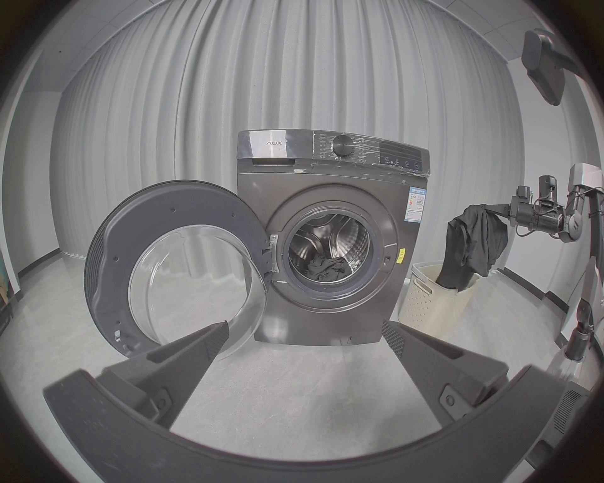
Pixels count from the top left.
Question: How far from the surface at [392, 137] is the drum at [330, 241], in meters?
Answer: Straight line: 0.777 m.

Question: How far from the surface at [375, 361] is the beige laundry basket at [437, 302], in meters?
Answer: Straight line: 0.376 m.

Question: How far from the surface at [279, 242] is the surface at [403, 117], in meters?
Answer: Straight line: 1.142 m.

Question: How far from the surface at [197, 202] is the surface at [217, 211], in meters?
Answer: Straight line: 0.049 m.

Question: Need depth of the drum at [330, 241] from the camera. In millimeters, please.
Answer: Roughly 799 mm from the viewpoint.

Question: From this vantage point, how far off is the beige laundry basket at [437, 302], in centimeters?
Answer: Looks like 55.5 cm.

